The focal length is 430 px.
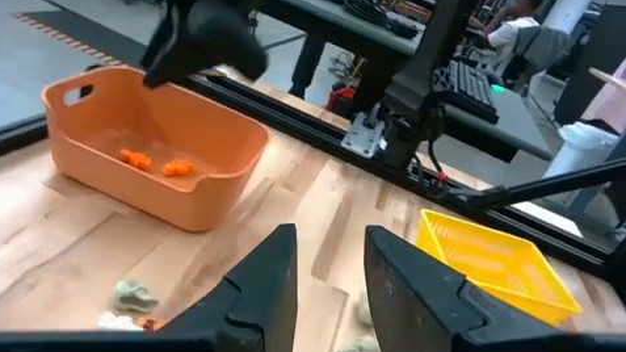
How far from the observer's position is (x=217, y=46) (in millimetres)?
285

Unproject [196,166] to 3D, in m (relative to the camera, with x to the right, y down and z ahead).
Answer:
(-0.138, -0.012, 0.495)

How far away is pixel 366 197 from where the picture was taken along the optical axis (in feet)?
1.94

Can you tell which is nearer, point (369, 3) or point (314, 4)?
point (314, 4)

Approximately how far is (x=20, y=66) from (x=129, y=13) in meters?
1.54

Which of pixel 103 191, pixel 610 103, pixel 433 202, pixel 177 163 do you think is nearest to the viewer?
pixel 103 191

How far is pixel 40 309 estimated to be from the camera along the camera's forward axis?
0.938ft

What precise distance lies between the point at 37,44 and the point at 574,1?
15.366 ft

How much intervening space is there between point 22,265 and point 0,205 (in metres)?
0.07

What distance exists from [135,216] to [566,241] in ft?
2.05

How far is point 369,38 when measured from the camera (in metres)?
0.94

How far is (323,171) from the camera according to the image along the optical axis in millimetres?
611

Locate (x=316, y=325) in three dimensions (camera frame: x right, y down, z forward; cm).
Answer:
(0.3, 12.8, 36.7)

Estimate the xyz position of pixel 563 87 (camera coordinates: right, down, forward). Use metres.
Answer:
(2.723, -0.966, 4.709)

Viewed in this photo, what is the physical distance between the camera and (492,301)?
68 mm

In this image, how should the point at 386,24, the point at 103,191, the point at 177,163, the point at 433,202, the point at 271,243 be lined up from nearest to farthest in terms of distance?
the point at 271,243 → the point at 103,191 → the point at 177,163 → the point at 433,202 → the point at 386,24

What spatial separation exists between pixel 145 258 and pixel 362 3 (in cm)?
88.0

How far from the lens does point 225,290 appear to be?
70mm

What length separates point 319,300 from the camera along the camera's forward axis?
39.4 centimetres

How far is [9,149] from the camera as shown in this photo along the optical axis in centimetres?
40.4

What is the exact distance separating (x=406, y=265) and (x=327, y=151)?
23.13 inches

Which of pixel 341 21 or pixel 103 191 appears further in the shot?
pixel 341 21

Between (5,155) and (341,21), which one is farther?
(341,21)
